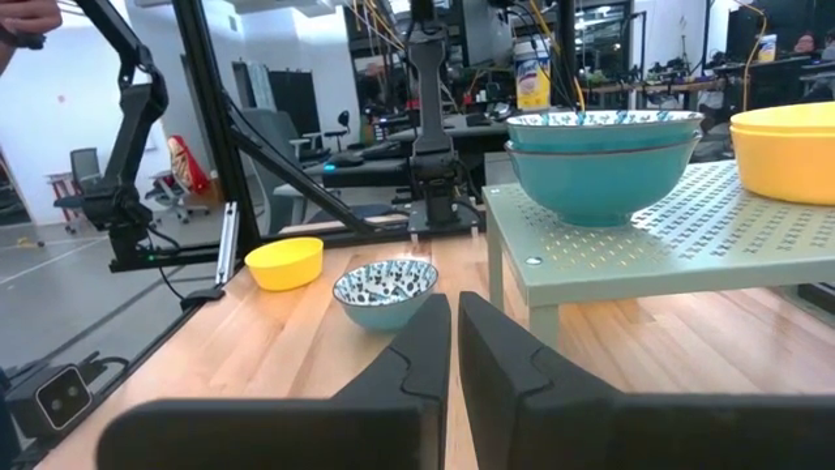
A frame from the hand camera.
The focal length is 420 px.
<question>teleop check: sideways distance from claw to the patterned bowl at (592, 131)?</question>
<answer>Right by 8.6cm.</answer>
<question>How far must the end effector move forward until its tips are level with the yellow bowl at (784, 161)?</question>
<answer>17.2cm.</answer>
<question>distance left right from fingers to the yellow bowl at (784, 161)?</question>
<answer>Right by 22.6cm.</answer>
<question>How far should I advance the hand so its fingertips are level with the patterned bowl at (592, 131)?</question>
<answer>13.8cm.</answer>
